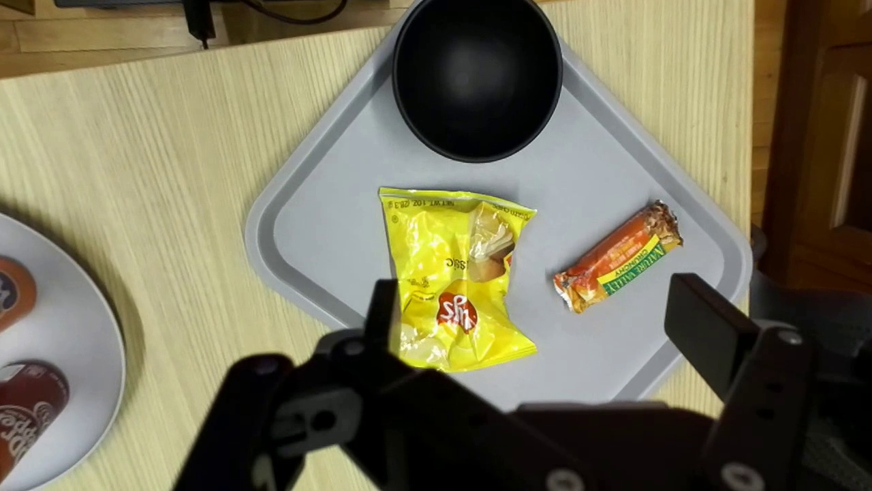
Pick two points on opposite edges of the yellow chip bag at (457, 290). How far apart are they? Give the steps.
Physical size: about 15.6 cm
Opposite edges: (456, 191), (458, 372)
Apparent size = sqrt((458 - 456)^2 + (372 - 191)^2) = 181 px
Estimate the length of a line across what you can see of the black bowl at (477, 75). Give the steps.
Physical size: about 12.2 cm
Opposite edges: (392, 81), (563, 81)
Apparent size = 563 - 392 = 171 px
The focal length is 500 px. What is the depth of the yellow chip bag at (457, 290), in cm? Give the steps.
Distance from the camera = focal length * physical size / apparent size = 500 * 15.6 / 181 = 43.1 cm
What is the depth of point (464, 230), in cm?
40.0
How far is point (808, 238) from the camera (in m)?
1.152
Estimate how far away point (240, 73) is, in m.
0.381
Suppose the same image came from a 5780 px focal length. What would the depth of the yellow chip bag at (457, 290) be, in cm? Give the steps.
Distance from the camera = focal length * physical size / apparent size = 5780 * 15.6 / 181 = 498.2 cm
